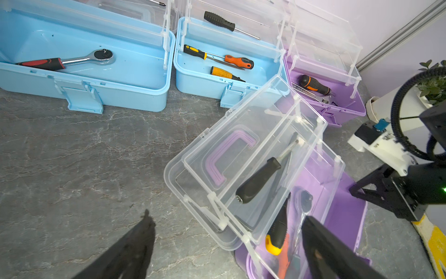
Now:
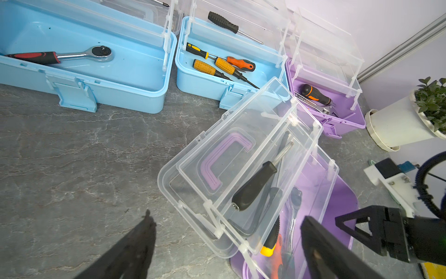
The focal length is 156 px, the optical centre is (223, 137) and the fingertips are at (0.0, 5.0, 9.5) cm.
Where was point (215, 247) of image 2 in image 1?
[219, 239]
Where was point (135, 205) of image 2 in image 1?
[139, 200]
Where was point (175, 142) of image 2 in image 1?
[175, 138]
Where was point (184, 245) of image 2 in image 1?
[188, 236]
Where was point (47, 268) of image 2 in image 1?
[59, 261]
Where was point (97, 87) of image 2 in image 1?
[103, 88]
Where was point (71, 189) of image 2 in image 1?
[78, 187]
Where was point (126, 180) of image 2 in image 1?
[130, 176]
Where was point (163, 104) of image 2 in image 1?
[166, 102]
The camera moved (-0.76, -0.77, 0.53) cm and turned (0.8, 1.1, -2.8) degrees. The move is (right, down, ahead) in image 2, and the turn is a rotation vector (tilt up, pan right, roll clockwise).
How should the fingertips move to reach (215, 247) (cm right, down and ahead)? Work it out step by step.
Same point in image 1: (219, 239)
Lens distortion: small
With the camera's turn undone = (219, 239) rotated by (-0.8, -1.1, 2.8) degrees = (211, 242)
Disparity in y = 242 - 247 = -5 px, too small to triangulate
Depth by eye ≈ 18.6 cm
Right of the camera ≈ -1.0 cm
Down from the camera ≈ 12.2 cm
Offset = (right, down, depth) - fingertips = (-1.0, 12.2, 18.6) - (0.0, 5.0, 9.5) = (-1.0, 7.2, 9.1) cm
Would closing now pinch that exact spot? no
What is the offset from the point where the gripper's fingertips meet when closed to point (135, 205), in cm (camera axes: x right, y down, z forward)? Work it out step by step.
Same point in image 1: (139, 200)
Lens distortion: small
With the camera's turn undone = (139, 200) rotated by (-0.8, -1.1, 2.8) degrees = (132, 199)
Disparity in y = 199 - 205 = -6 px, too small to triangulate
Depth by eye ≈ 24.9 cm
Right of the camera ≈ -14.2 cm
Down from the camera ≈ 10.1 cm
Offset = (right, down, depth) - fingertips = (-14.2, 10.1, 24.9) - (0.0, 5.0, 9.5) = (-14.2, 5.1, 15.4) cm
Would closing now pinch that exact spot? no
